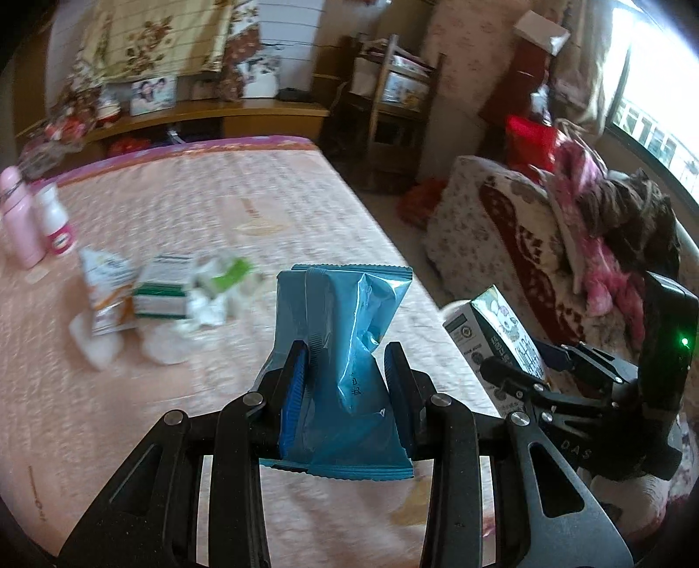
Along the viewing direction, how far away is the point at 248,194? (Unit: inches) 16.2
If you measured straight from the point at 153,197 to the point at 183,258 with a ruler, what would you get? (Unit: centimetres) 23.3
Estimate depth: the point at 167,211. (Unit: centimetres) 34.0
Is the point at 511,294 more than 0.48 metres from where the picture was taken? yep
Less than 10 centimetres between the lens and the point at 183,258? nope
